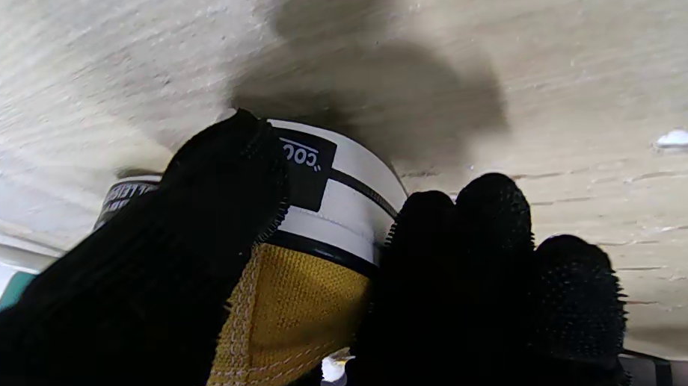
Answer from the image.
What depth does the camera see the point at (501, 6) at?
approximately 8.2 centimetres
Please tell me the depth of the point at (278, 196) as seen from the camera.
approximately 9.2 centimetres
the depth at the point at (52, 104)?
approximately 14.7 centimetres
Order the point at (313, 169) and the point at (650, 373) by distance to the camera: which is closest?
the point at (313, 169)
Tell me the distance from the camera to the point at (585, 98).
approximately 10.0 centimetres
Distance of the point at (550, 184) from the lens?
approximately 13.8 centimetres
